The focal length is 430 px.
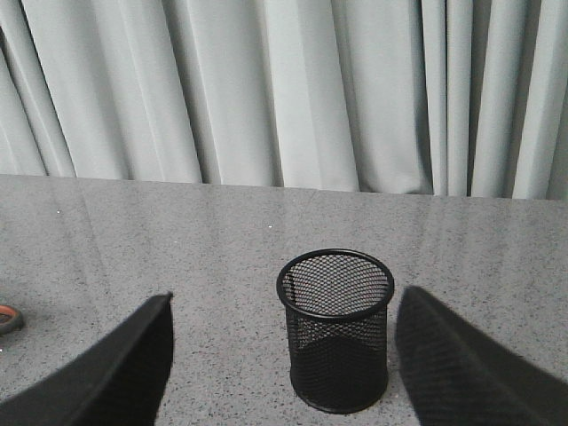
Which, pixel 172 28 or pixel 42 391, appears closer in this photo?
pixel 42 391

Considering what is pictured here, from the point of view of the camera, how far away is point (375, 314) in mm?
306

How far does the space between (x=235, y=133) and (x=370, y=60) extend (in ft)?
0.79

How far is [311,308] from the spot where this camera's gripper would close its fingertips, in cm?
26.8

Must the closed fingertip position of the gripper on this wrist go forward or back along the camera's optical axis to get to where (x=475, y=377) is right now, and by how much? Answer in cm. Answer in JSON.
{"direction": "back", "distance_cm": 4.4}

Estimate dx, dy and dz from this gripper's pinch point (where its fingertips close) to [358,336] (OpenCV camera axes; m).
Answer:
(0.051, 0.064, 0.196)

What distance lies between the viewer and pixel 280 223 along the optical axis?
625mm

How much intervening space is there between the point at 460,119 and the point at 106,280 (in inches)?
20.71

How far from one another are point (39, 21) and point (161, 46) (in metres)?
0.22

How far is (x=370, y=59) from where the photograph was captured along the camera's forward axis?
652 mm

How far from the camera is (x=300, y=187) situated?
734 millimetres

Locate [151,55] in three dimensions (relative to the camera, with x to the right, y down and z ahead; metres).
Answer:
(-0.215, -0.234, 0.689)

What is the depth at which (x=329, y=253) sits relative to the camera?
0.37 metres

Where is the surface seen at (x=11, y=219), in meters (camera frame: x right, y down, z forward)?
(-0.450, 0.026, 0.714)

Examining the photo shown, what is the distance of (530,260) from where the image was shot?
49.9 cm

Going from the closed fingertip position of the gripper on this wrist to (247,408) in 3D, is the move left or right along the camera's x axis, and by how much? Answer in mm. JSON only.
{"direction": "left", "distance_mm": 33}

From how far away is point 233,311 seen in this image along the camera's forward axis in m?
0.46

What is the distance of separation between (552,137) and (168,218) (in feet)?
1.88

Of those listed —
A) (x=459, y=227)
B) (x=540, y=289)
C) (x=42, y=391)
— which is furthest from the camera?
(x=459, y=227)

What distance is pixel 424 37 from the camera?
0.61 m

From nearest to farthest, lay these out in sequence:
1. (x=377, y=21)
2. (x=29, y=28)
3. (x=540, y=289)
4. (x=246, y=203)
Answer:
(x=540, y=289) → (x=377, y=21) → (x=246, y=203) → (x=29, y=28)

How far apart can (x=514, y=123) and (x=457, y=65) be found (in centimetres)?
13.0

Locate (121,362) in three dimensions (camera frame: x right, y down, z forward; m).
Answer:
(-0.030, 0.029, 0.080)

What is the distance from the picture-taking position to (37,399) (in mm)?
68

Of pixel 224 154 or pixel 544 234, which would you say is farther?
pixel 224 154

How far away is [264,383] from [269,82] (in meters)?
0.48

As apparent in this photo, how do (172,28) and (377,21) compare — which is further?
(172,28)
